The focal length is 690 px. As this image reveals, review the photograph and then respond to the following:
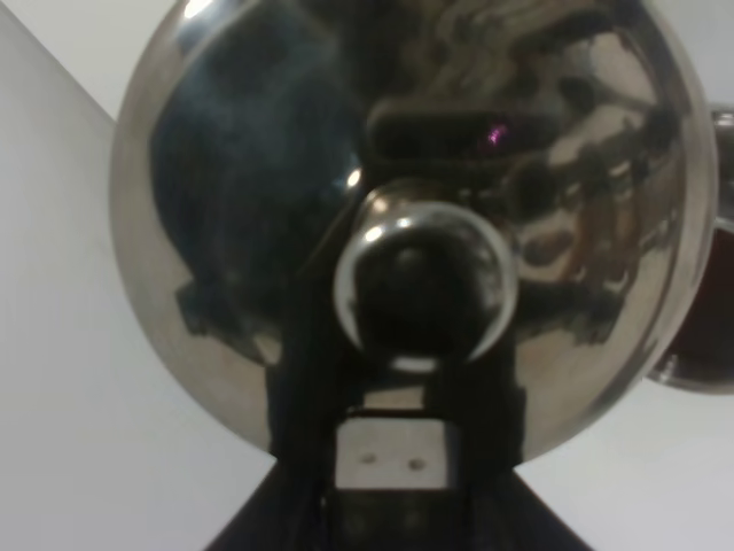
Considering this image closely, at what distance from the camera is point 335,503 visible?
90 mm

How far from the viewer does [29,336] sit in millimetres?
354

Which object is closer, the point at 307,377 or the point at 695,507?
the point at 307,377

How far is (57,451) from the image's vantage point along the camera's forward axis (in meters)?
0.34

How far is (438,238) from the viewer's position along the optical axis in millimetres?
77

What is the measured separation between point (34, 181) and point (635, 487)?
0.34m

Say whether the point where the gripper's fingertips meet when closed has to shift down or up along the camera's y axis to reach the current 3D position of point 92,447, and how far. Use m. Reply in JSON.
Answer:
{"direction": "down", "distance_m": 0.051}

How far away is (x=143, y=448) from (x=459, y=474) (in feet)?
0.96

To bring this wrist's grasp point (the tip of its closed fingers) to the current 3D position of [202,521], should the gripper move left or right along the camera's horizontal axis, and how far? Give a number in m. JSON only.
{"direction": "left", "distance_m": 0.088}

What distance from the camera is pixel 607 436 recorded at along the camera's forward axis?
0.27 meters

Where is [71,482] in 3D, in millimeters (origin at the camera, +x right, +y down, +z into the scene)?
(-143, 96, 334)

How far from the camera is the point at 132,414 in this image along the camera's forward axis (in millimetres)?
355

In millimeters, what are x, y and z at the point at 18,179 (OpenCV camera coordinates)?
(-193, -55, 383)

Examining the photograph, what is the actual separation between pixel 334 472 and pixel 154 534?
0.910 feet

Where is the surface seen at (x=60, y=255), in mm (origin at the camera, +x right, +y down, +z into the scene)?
(-167, -13, 375)

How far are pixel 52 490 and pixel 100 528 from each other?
0.03 meters

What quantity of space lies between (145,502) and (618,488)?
22.0 cm

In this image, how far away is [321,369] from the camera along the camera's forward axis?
9.6cm

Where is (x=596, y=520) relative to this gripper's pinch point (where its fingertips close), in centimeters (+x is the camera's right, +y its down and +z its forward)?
(9.5, 7.6, 18.5)

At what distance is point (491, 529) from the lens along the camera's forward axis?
84mm

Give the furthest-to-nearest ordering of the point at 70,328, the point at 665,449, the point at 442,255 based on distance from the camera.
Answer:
1. the point at 70,328
2. the point at 665,449
3. the point at 442,255

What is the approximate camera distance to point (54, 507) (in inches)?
12.86

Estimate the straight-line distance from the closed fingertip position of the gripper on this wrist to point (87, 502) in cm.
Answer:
26.2

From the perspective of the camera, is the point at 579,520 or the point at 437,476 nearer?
the point at 437,476

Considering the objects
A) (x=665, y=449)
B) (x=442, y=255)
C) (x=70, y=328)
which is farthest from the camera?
(x=70, y=328)

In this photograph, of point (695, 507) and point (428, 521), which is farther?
point (695, 507)
